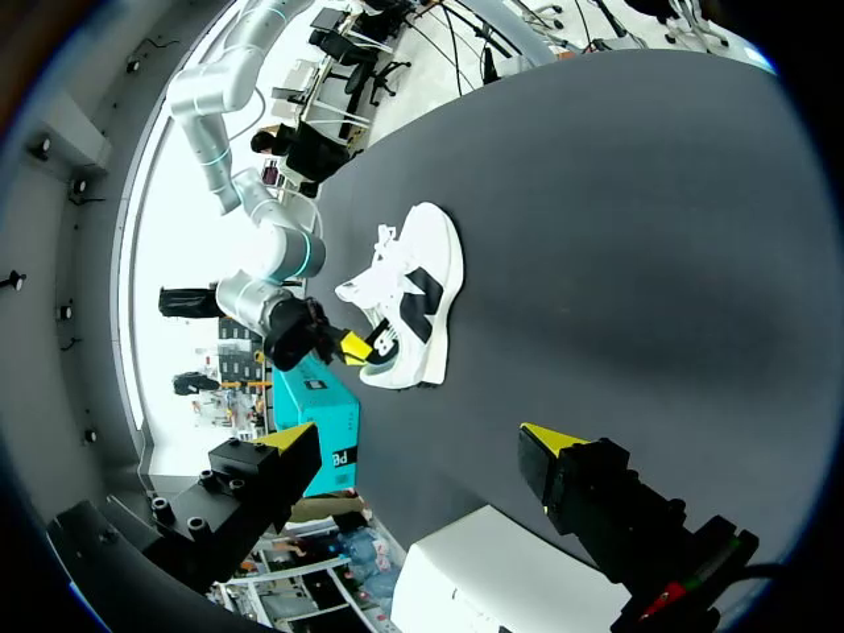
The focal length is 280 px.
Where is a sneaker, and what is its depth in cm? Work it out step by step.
Pixel: (412, 284)
Endpoints: (343, 283), (452, 304)
Size in pixels = sqrt((452 - 343)^2 + (304 - 283)^2) = 111 px
Physical size ≈ 15.8 cm
Distance from the camera = focal length * physical size / size in pixels = 280 * 15.8 / 111 = 39.9 cm
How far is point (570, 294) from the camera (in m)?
0.27
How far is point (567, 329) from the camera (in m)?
0.28
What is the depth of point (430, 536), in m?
0.27
